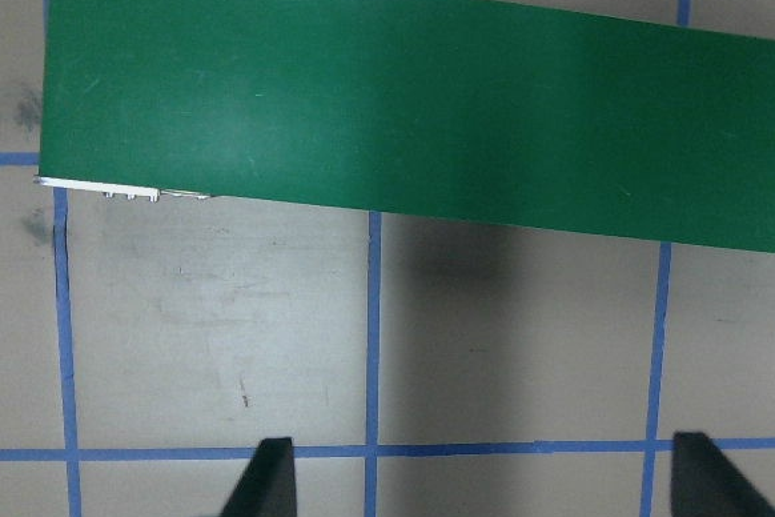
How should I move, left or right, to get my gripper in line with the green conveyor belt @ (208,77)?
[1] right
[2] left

2

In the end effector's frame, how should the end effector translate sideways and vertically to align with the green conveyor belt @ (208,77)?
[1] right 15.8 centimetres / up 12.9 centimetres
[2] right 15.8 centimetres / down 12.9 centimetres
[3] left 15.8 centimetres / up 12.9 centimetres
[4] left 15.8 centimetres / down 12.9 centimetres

3

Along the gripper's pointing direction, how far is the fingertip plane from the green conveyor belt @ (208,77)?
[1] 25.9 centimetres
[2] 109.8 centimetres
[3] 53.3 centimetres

1

